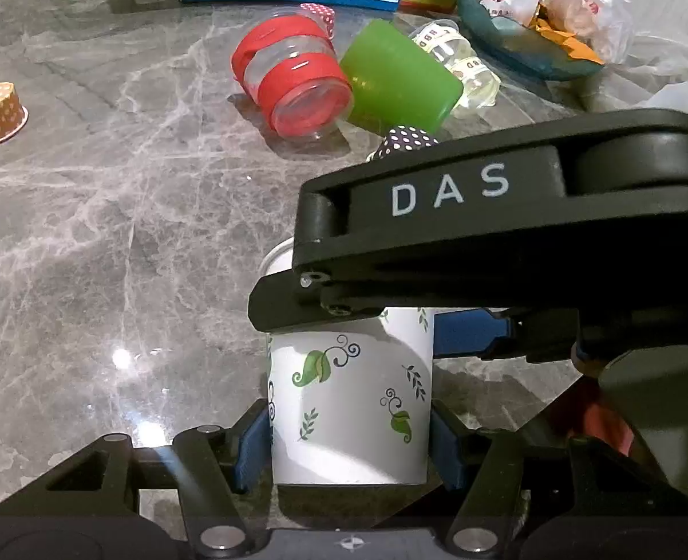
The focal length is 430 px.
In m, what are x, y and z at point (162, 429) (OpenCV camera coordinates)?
(-0.070, 0.056, 0.147)

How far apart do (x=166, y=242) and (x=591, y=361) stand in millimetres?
190

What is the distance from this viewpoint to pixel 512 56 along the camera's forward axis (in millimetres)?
484

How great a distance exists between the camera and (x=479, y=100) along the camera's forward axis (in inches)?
15.08

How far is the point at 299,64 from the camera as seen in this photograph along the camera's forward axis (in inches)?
9.00

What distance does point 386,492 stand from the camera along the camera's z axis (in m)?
0.156

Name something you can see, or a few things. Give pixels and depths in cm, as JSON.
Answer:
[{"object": "glossy marble table", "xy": [62, 228], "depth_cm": 18.4}]

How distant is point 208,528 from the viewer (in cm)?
5.8

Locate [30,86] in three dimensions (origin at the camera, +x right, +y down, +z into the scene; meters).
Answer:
(-0.246, -0.158, 0.244)

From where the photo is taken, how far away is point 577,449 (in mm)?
82

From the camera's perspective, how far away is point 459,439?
10.4cm

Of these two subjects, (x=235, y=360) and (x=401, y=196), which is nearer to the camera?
(x=401, y=196)

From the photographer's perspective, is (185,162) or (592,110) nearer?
(185,162)

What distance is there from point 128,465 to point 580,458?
0.098 m

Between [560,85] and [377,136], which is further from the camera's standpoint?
[560,85]

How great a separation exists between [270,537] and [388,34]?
11.62 inches

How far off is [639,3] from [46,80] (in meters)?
0.832

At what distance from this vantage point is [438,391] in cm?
19.2
